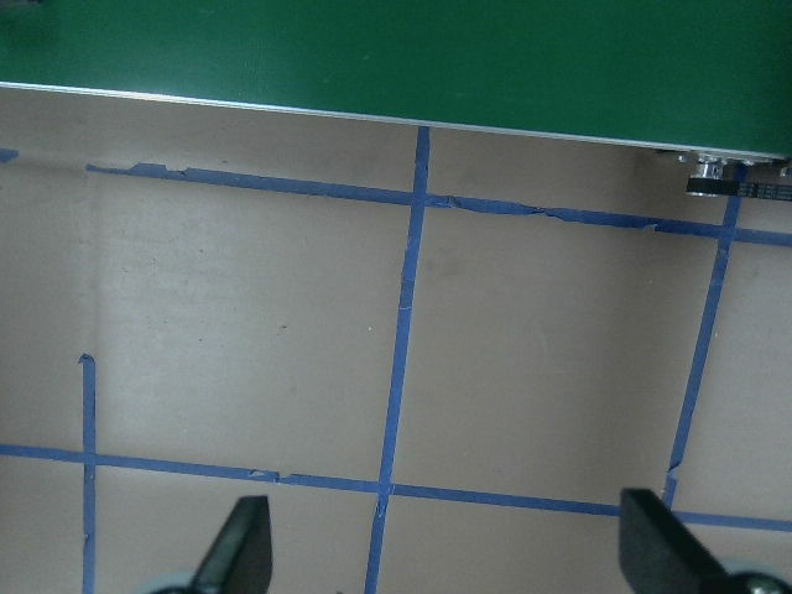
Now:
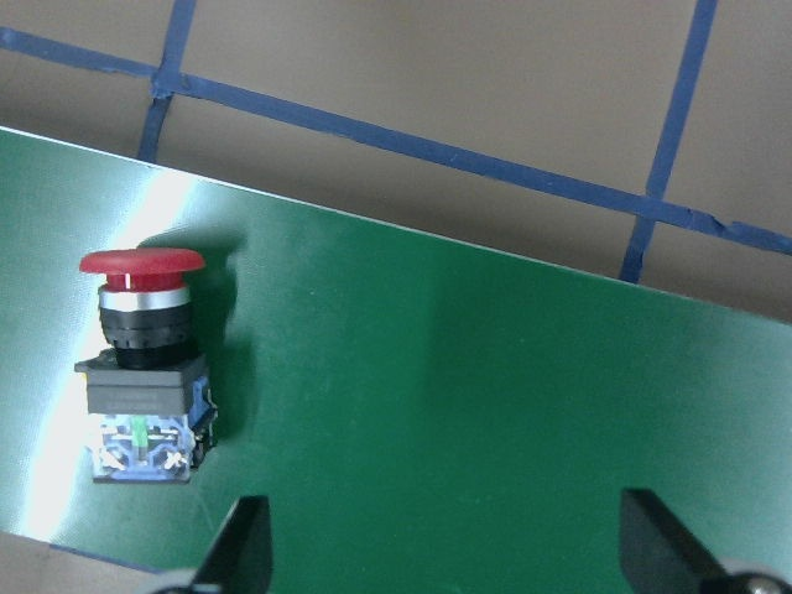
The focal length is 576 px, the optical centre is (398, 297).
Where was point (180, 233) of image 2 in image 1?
out of view
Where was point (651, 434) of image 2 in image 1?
out of view
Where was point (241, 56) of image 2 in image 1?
out of view
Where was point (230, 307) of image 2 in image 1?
out of view
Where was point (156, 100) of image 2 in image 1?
out of view
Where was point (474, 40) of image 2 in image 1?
out of view
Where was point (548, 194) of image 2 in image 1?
out of view
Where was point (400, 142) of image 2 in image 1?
out of view
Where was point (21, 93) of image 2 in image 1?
out of view
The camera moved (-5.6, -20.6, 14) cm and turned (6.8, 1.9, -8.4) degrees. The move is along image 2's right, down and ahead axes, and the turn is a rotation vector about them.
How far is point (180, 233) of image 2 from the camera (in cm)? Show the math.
Match in image 1: out of view, so can't triangulate
Depth ≈ 21.4 cm
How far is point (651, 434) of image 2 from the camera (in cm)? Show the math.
Match in image 1: out of view, so can't triangulate
Depth ≈ 22.2 cm
